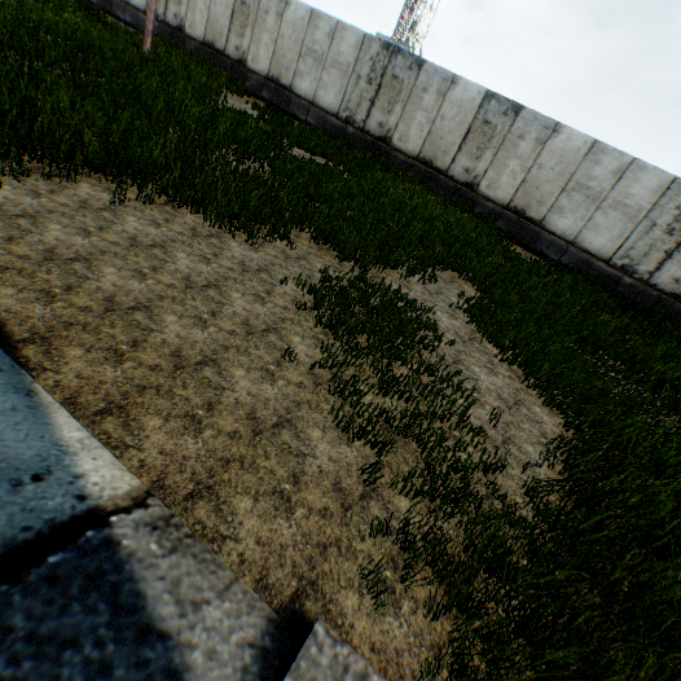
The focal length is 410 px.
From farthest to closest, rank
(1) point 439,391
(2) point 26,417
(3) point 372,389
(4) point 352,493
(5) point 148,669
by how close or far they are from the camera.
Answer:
(1) point 439,391, (3) point 372,389, (4) point 352,493, (2) point 26,417, (5) point 148,669

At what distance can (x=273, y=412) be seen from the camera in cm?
400

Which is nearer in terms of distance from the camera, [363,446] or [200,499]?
[200,499]

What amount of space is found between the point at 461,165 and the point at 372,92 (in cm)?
430

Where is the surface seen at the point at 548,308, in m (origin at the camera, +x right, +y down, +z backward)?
(4.63, -0.72, -9.08)

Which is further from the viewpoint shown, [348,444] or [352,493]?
[348,444]

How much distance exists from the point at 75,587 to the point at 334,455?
2.11 metres

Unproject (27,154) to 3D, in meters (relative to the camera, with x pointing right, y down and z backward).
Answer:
(-4.58, -2.74, -6.05)

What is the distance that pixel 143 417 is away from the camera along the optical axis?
3427 millimetres

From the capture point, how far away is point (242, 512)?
3.14 metres

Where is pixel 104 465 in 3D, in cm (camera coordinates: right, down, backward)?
(-165, 87, -298)

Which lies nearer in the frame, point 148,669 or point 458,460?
point 148,669

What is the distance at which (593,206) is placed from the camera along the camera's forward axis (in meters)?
12.7

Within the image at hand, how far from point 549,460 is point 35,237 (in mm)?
6382

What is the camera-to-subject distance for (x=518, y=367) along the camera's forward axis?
265 inches

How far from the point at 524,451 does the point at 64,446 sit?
4.68 meters

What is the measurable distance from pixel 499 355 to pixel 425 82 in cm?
1146

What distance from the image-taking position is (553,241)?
44.3ft

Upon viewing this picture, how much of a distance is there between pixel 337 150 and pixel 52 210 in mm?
10165

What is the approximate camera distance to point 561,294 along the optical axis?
10468 mm

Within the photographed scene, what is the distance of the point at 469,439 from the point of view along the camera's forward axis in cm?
480

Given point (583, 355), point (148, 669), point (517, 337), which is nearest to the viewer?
point (148, 669)

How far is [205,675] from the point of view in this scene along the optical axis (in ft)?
7.28
